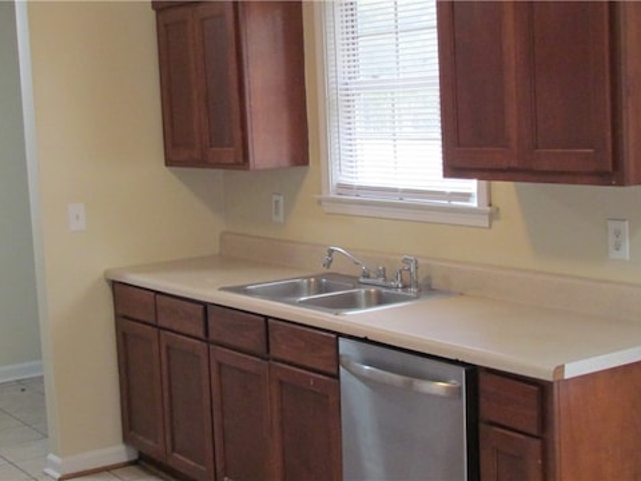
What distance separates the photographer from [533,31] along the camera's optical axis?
2931 millimetres

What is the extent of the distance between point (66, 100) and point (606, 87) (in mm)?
2490

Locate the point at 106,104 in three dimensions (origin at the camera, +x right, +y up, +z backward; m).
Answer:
(-0.90, 0.57, -4.63)

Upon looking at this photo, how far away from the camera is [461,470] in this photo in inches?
115

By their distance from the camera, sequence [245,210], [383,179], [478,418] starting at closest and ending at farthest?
[478,418] → [383,179] → [245,210]

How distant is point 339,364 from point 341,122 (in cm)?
124

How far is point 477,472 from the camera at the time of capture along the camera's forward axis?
2.91 metres

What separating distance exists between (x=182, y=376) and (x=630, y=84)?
2.17 m

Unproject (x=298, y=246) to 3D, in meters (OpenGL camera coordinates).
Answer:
(-0.09, -0.02, -4.48)

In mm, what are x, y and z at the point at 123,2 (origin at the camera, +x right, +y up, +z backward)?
(-829, 1003, -4634)

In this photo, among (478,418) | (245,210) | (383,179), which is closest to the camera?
(478,418)

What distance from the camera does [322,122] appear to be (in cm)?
430

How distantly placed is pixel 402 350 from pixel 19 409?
315cm

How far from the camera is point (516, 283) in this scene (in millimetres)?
3472

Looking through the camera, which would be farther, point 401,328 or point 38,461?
point 38,461

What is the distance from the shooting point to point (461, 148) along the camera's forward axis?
10.5ft

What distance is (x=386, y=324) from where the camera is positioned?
320cm

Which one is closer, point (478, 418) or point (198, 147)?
point (478, 418)

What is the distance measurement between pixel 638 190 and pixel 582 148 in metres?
0.33

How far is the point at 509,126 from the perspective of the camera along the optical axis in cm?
304

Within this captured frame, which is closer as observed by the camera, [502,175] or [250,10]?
[502,175]

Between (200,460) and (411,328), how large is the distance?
1.39 meters

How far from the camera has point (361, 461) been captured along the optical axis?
329 cm
